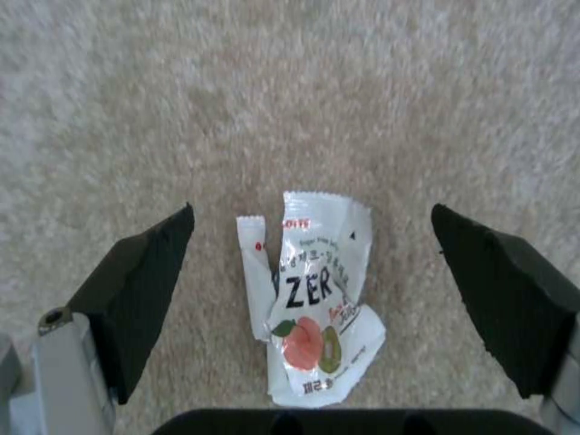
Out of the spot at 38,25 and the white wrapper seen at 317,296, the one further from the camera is the spot at 38,25.
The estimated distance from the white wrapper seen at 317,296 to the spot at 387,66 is 9.9cm.
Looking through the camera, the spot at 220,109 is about 16.2cm away.
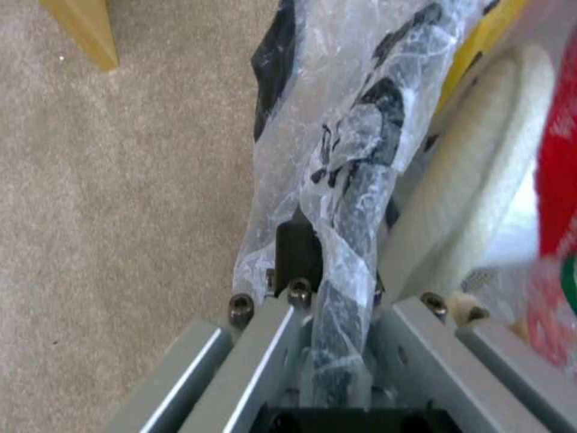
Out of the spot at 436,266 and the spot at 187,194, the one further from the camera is the spot at 187,194.
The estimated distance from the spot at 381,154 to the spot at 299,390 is 6.7cm.
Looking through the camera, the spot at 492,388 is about 6.8cm away.
